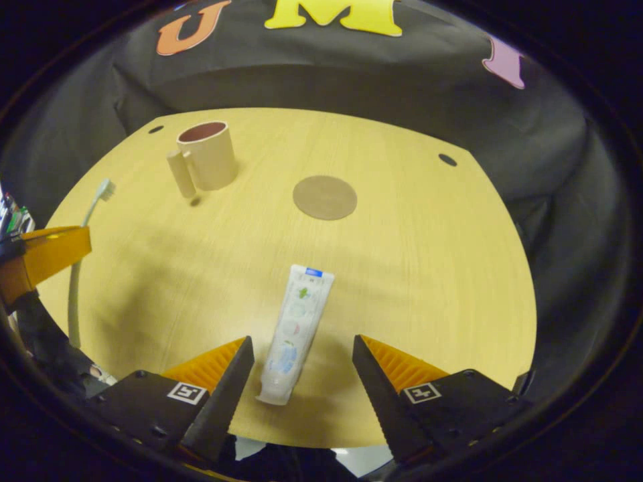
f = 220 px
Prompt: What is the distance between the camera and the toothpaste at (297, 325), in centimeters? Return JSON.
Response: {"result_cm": 17.8}

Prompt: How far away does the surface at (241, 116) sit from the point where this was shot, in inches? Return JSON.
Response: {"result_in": 19.5}

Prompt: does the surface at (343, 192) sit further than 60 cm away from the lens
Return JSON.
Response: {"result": false}

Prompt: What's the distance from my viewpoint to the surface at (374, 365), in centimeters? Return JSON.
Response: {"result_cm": 10.0}

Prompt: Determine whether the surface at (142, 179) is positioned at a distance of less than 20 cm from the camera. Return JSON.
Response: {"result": false}

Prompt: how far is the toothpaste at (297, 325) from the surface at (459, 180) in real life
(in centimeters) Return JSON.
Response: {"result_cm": 46.0}

